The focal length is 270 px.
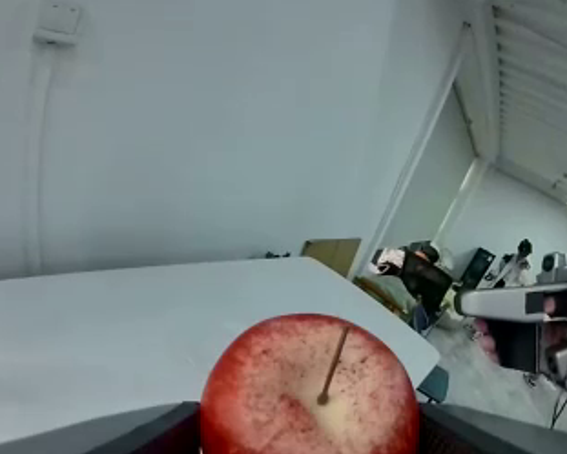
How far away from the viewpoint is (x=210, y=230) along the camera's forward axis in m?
0.90

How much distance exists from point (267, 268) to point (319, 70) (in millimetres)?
711

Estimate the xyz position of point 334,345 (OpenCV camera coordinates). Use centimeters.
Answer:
(1.5, 3.6, 7.7)

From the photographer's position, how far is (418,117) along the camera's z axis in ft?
5.41

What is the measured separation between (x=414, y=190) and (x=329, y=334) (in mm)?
3155

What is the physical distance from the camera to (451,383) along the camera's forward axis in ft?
6.85

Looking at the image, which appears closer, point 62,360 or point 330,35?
point 62,360

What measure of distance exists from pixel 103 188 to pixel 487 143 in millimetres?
5006

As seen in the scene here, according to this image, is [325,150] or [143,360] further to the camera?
[325,150]

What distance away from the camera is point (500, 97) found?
8.636ft

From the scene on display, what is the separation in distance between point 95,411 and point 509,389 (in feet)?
12.60

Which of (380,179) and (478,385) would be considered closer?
(380,179)

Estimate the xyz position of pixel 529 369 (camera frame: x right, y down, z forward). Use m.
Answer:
(0.249, 0.135, 0.188)

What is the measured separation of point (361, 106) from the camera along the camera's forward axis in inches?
46.69

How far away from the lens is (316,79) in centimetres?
93.4

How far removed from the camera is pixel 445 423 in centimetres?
5.3

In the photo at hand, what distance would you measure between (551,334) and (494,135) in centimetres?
479.6

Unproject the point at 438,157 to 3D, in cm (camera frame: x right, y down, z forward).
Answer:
(181.7, -88.5, 299.2)

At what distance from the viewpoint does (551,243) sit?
3.87 meters

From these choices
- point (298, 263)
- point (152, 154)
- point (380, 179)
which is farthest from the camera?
point (380, 179)

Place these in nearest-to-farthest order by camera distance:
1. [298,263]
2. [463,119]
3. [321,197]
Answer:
[298,263]
[321,197]
[463,119]

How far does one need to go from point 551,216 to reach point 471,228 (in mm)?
1648

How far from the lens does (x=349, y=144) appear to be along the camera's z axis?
1.25 metres
